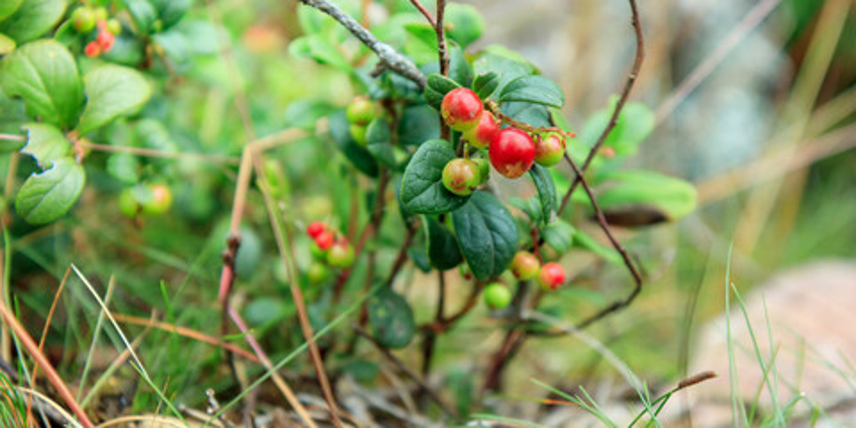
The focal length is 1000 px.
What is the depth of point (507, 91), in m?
0.179
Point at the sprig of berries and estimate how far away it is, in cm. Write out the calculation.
Position in the image: (496, 141)
Endpoints: (443, 118), (560, 157)
Size in the image = sqrt((560 - 443)^2 + (157 - 118)^2) = 123 px
Physical size ≈ 2.1 cm
Distance = focal length * physical size / size in the image = 1000 * 2.1 / 123 = 17.1 cm
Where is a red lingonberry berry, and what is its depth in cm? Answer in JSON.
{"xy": [512, 152], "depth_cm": 16.8}
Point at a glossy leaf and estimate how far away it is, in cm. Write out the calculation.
Position in the image: (485, 234)
Endpoints: (477, 191), (493, 277)
Size in the image = sqrt((493 - 477)^2 + (277 - 191)^2) = 87 px
Physical size ≈ 1.7 cm
Distance = focal length * physical size / size in the image = 1000 * 1.7 / 87 = 19.5 cm
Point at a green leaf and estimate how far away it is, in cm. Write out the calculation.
Position in the image: (648, 195)
Endpoints: (598, 193), (696, 200)
Size in the image = sqrt((696 - 598)^2 + (200 - 193)^2) = 98 px
Physical size ≈ 2.3 cm
Distance = focal length * physical size / size in the image = 1000 * 2.3 / 98 = 23.5 cm
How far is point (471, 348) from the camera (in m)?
0.292
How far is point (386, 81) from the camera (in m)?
0.201
